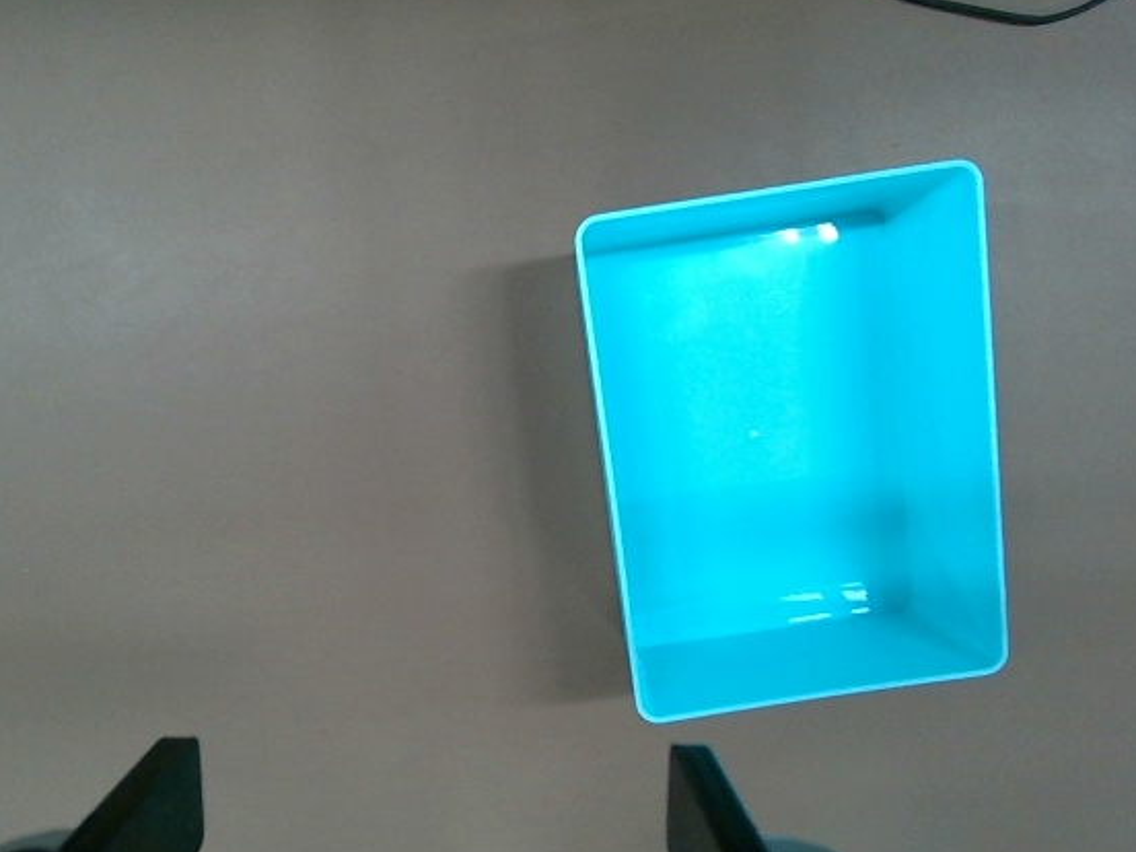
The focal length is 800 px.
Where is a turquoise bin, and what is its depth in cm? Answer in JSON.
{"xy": [789, 340], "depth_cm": 57.6}
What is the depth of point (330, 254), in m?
0.569
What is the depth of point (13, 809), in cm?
63.3
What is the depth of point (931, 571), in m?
0.583
